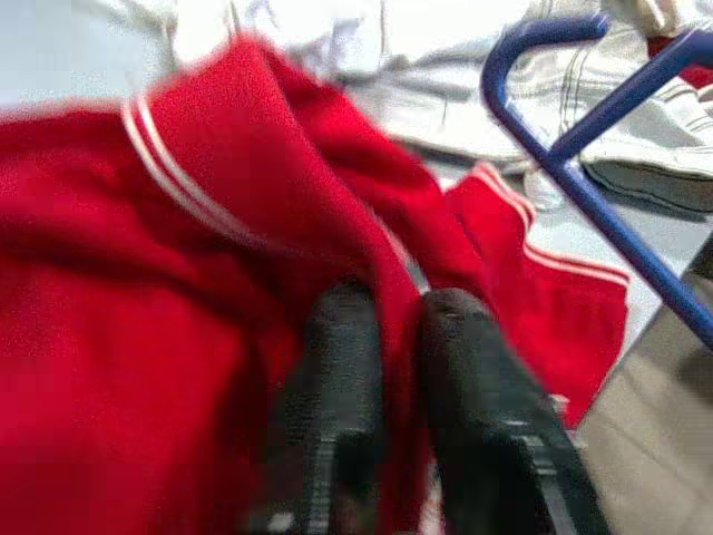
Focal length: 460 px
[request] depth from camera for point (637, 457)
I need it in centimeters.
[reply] 90.2 centimeters.
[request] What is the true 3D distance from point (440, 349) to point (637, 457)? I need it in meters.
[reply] 1.059 meters.
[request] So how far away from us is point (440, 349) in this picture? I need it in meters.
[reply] 0.072 meters.
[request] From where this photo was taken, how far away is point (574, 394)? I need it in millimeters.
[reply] 213 millimeters.
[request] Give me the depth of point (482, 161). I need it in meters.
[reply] 0.324 meters.
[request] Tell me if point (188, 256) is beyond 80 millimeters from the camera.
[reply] Yes.
